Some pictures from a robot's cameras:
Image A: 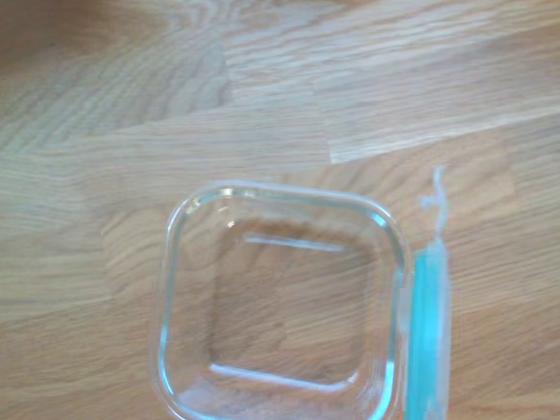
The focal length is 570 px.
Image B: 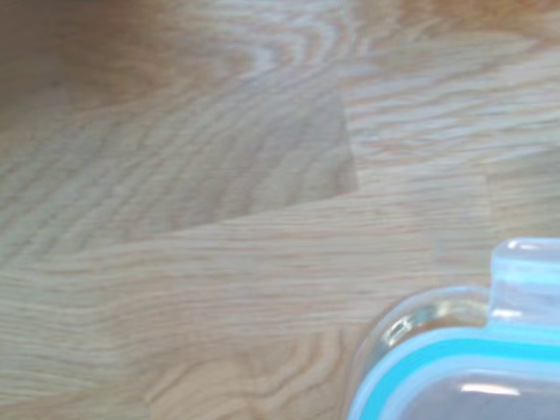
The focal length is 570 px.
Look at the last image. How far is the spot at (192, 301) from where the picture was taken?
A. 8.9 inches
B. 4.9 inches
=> A
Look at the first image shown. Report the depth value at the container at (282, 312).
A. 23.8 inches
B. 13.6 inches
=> B
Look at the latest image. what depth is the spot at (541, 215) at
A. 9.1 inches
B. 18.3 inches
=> A
